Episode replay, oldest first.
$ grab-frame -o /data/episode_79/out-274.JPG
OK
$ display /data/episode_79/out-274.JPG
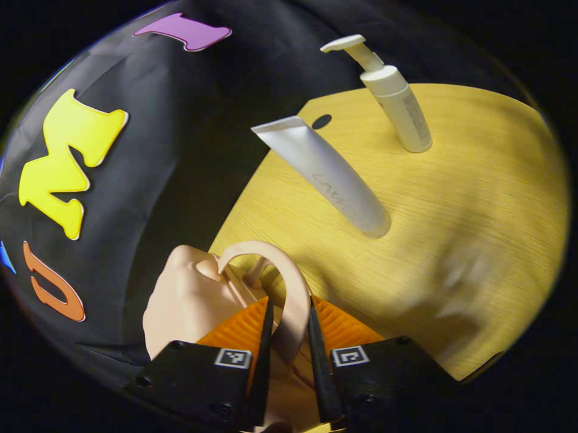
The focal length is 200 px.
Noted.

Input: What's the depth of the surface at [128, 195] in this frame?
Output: The surface at [128, 195] lies at roughly 27.6 cm from the camera.
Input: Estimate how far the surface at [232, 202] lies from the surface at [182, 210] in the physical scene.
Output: A straight line from the surface at [182, 210] to the surface at [232, 202] would be 11.3 cm long.
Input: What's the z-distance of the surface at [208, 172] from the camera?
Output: The estimated depth of the surface at [208, 172] from the camera is 35.4 cm.
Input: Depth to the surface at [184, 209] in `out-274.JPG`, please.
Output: From where the picture was taken, the surface at [184, 209] in `out-274.JPG` is about 35.1 cm away.
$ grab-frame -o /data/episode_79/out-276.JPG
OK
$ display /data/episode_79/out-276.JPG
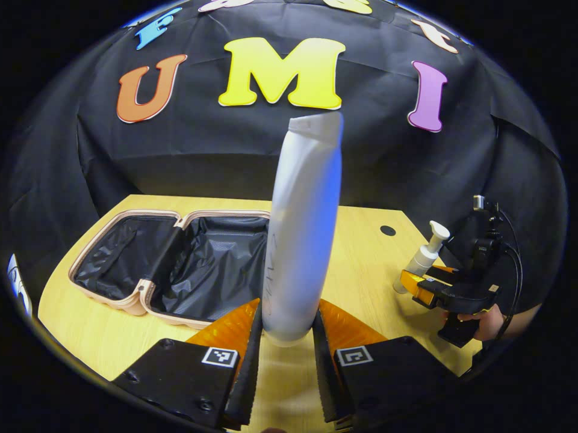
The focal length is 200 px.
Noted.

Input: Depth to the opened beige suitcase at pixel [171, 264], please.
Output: The opened beige suitcase at pixel [171, 264] sits 29.7 cm from the camera.
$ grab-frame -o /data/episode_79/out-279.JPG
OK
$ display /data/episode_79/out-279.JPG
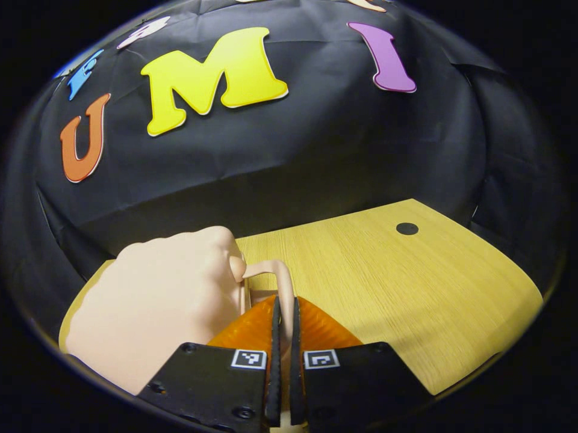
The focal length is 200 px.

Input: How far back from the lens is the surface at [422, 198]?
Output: The surface at [422, 198] has a depth from the camera of 46.7 cm.
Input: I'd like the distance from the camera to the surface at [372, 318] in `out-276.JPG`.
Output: Along the camera's viewing axis, the surface at [372, 318] in `out-276.JPG` is 27.9 cm out.
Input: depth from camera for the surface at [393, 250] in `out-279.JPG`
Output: Relative to the camera, the surface at [393, 250] in `out-279.JPG` sits at a depth of 31.5 cm.
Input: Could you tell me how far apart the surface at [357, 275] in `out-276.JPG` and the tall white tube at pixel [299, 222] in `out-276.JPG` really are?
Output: The estimated distance from the tall white tube at pixel [299, 222] in `out-276.JPG` to the surface at [357, 275] in `out-276.JPG` is 36.0 cm.
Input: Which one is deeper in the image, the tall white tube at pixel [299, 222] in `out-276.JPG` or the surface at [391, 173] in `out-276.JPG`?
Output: Of the surface at [391, 173] in `out-276.JPG` and the tall white tube at pixel [299, 222] in `out-276.JPG`, the one sitting further away is the surface at [391, 173] in `out-276.JPG`.
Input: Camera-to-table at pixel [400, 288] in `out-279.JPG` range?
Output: The distance between the lens and the table at pixel [400, 288] in `out-279.JPG` is 23.3 cm.
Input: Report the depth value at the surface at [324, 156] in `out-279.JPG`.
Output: The range from the camera to the surface at [324, 156] in `out-279.JPG` is 38.7 cm.
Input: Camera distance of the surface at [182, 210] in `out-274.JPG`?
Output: The photo places the surface at [182, 210] in `out-274.JPG` at a depth of 34.9 cm.
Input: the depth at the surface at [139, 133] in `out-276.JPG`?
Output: The surface at [139, 133] in `out-276.JPG` has a depth from the camera of 43.3 cm.
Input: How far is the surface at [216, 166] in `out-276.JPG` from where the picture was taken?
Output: The z-distance from the camera to the surface at [216, 166] in `out-276.JPG` is 52.7 cm.
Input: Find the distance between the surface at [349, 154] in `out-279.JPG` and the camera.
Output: The surface at [349, 154] in `out-279.JPG` is at a depth of 39.0 cm.
